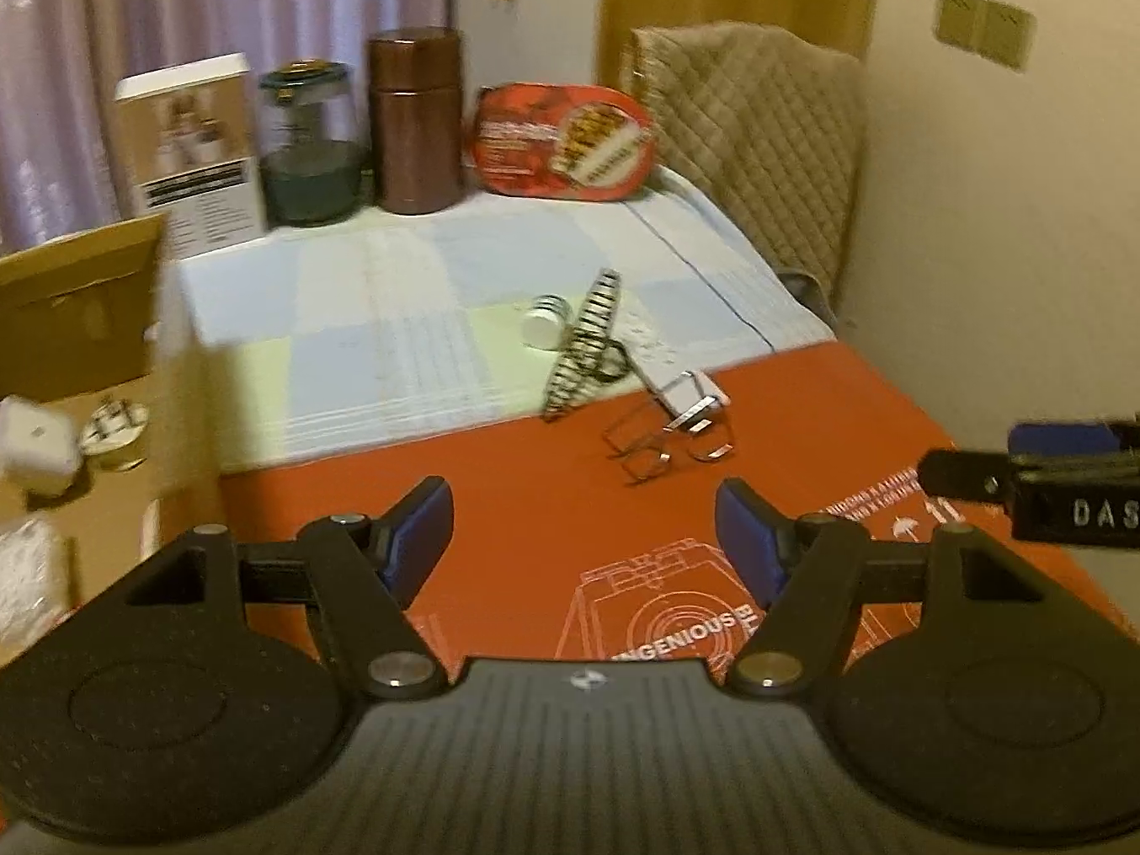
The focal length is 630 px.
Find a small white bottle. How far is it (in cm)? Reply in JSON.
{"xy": [545, 323], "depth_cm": 46.7}
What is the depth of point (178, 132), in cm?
48.4
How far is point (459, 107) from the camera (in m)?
0.637
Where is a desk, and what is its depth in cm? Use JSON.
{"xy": [519, 517], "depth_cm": 34.7}
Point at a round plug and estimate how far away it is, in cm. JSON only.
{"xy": [115, 429], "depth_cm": 32.7}
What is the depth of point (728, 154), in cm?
83.4
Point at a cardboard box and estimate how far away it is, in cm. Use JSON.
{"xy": [56, 340], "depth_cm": 34.4}
